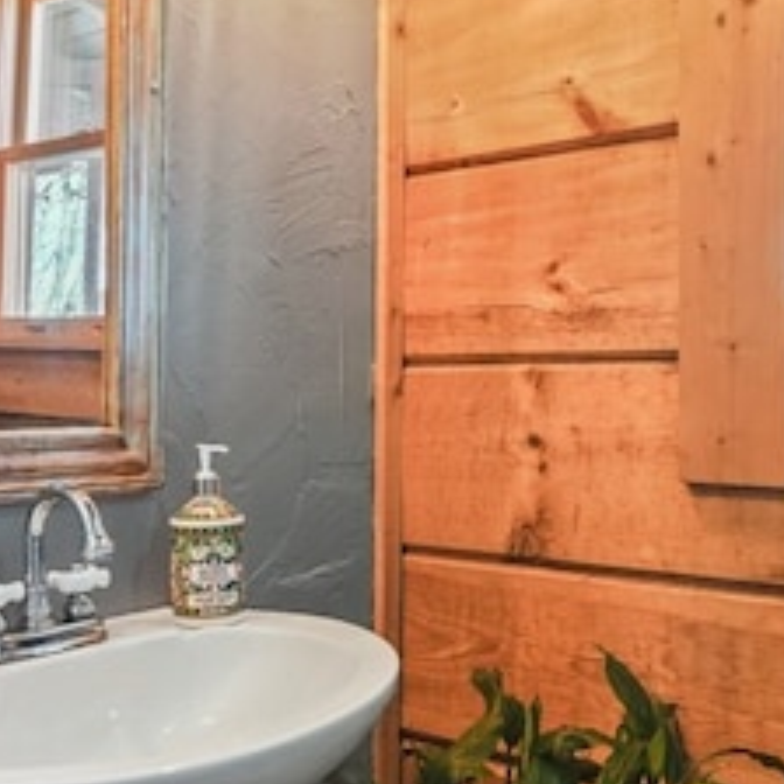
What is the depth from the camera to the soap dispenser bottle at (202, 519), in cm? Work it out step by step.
Opposite edges: (207, 443), (207, 618)
Physical size parallel to the image plane ~ 20.4 cm
Apparent size = 618 - 443 = 175 px
Focal length ~ 1030 px
Depth = focal length * physical size / apparent size = 1030 * 20.4 / 175 = 120.1 cm
